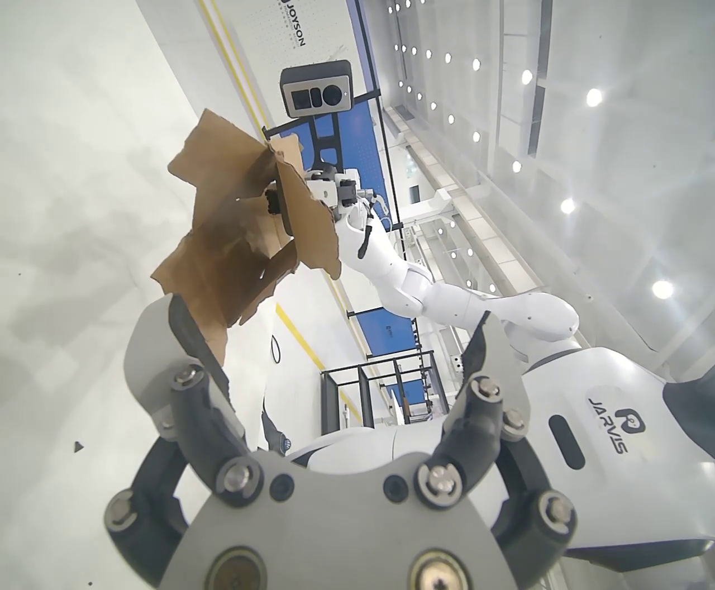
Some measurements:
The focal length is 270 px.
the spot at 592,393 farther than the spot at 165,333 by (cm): 26
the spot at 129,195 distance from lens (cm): 29
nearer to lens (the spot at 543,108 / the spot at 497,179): spot at 543,108
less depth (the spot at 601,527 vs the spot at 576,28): spot at 601,527
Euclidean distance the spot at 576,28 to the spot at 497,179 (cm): 248
